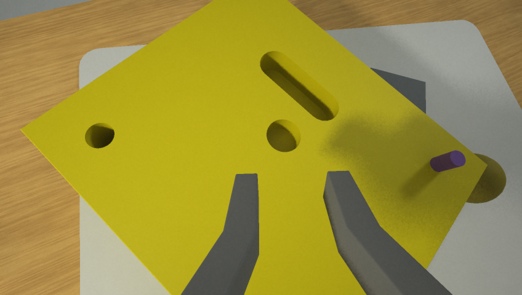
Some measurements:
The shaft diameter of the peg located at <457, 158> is 0.009 meters.
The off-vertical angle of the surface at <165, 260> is 90 degrees.
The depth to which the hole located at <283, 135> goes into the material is 0.014 meters.
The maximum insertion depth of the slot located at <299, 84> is 0.020 meters.
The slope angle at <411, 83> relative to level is 0 degrees.
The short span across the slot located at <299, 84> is 0.020 meters.
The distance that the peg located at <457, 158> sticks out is 0.014 meters.
